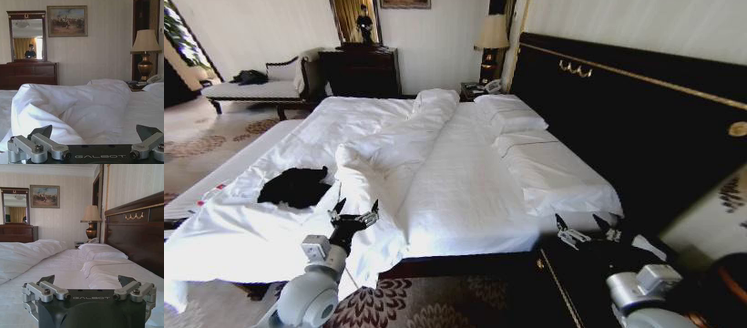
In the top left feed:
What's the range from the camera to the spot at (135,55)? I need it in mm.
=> 3766mm
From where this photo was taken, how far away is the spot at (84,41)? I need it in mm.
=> 3817mm
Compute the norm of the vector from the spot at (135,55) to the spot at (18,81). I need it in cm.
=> 234.4cm
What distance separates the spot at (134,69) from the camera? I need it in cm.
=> 381.6cm
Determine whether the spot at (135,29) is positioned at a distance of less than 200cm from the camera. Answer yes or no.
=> no
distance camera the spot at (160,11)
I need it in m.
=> 2.631m
